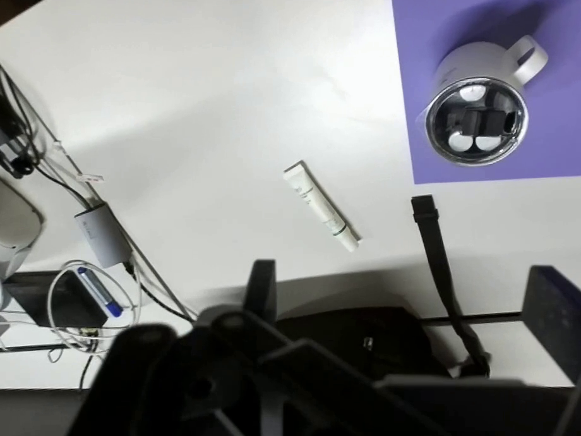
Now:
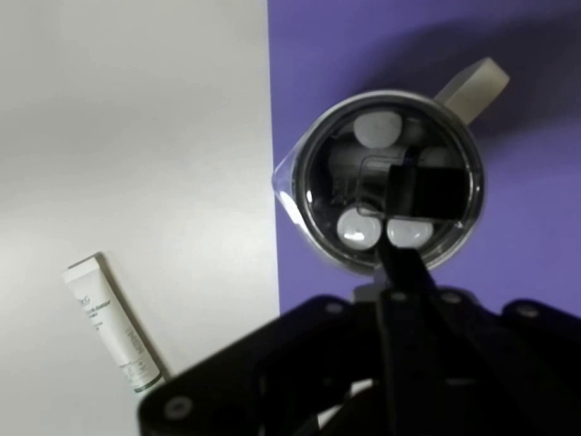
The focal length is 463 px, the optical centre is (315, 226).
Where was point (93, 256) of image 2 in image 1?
[299, 163]
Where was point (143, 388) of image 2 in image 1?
[337, 233]
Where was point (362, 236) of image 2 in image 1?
[462, 145]
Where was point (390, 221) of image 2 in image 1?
[477, 137]
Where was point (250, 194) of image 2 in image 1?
[389, 116]
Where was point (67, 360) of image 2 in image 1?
[289, 222]
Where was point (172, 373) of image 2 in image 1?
[351, 223]
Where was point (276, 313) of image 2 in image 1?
[412, 183]
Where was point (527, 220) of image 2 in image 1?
[569, 109]
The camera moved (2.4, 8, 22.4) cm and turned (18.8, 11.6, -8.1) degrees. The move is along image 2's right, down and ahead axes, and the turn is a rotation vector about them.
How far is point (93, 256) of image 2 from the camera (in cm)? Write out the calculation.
In image 1: (299, 163)
Lens distortion: small
With the camera's turn undone = (299, 163) rotated by (-18.8, -11.6, 8.1) degrees = (200, 308)
Shift in x = 200 − 93 = 107 px
Pixels from centre = 200 − 315 = -115 px
Depth = (focal length × move right − pixels from centre × move ahead) / shift = (463 × 2.4 − (-115) × 22.4) / 107 = (1111.2 − (-2576)) / 107 = 3687.2 / 107 = 34.5 cm
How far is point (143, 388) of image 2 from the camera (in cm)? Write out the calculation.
In image 1: (337, 233)
Lens distortion: small
With the camera's turn undone = (337, 233) rotated by (-18.8, -11.6, 8.1) degrees = (228, 389)
Shift in x = 228 − 143 = 85 px
Pixels from centre = 228 − 315 = -87 px
Depth = (focal length × move right − pixels from centre × move ahead) / shift = (463 × 2.4 − (-87) × 22.4) / 85 = (1111.2 − (-1948.8)) / 85 = 3060 / 85 = 36.0 cm
